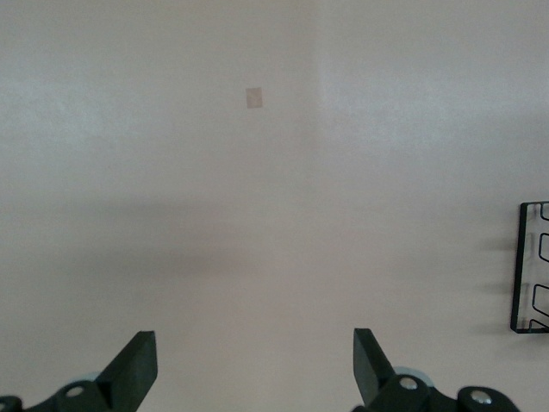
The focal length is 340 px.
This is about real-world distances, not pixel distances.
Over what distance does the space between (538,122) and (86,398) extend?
25.82 inches

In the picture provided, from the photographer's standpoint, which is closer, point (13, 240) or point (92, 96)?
point (92, 96)

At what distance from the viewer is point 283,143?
52.1 centimetres

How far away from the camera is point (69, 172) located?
52.8 centimetres

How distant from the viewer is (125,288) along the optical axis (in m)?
0.56

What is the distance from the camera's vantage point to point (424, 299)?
561 mm

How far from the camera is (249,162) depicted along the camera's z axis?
52.5 centimetres

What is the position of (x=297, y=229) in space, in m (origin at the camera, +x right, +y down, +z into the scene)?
(0.038, 0.038, 0.542)

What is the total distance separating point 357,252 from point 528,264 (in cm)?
29.2

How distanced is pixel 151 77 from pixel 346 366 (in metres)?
0.57

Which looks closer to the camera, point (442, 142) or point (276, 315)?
point (442, 142)

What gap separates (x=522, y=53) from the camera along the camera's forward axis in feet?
1.64

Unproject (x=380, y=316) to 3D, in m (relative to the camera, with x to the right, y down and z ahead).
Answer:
(0.181, 0.189, 0.565)

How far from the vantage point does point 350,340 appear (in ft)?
1.88

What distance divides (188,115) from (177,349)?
39.3 centimetres

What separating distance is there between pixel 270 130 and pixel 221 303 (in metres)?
0.30

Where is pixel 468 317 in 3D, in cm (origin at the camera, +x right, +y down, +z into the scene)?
(33.5, 19.3, 56.6)

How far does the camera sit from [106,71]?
50.5 centimetres

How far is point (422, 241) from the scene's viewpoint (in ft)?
1.79

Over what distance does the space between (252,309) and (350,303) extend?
16.5cm
